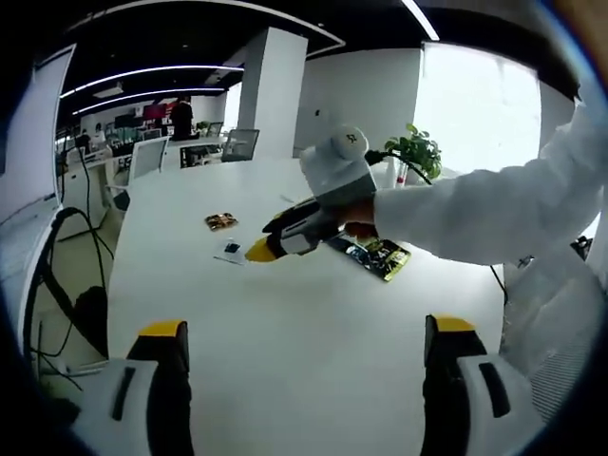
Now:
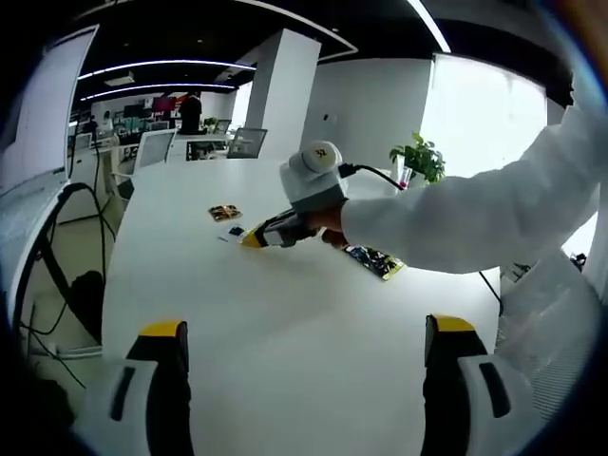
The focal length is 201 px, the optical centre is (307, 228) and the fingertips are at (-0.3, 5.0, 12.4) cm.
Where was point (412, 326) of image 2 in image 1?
[413, 326]
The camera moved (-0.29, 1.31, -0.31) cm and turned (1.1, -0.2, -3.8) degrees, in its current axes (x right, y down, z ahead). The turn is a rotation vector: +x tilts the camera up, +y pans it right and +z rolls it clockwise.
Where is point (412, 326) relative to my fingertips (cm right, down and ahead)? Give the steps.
Same point in image 1: (413, 326)
Lens distortion: too large to triangulate
Depth by eye ≈ 22.2 cm
Right of the camera ≈ 14.2 cm
Down from the camera ≈ 13.2 cm
From the fingertips = (right, down, depth) − fingertips = (14.2, 13.2, 22.2) − (-0.3, 5.0, 12.4) = (14.5, 8.2, 9.8) cm
If I closed now, would that point be between the fingertips? no
